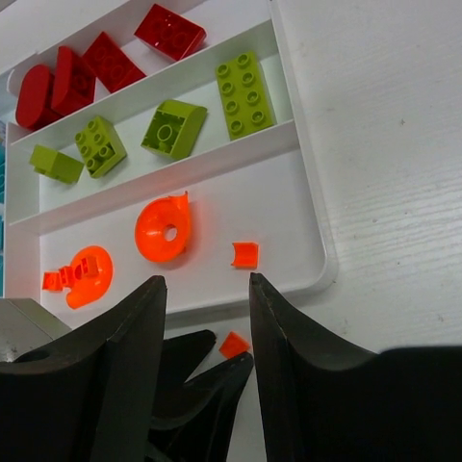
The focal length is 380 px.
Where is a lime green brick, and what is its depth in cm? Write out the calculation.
Pixel: (241, 81)
Edges: (222, 100), (265, 89)
Apparent size = √((265 - 222)² + (100 - 89)²) = 44 px
Physical size ≈ 3.2 cm
Distance = focal length · physical size / apparent size = 380 · 3.2 / 44 = 27.6 cm
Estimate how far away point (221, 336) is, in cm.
26.2
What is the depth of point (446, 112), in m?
0.23
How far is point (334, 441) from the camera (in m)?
0.05
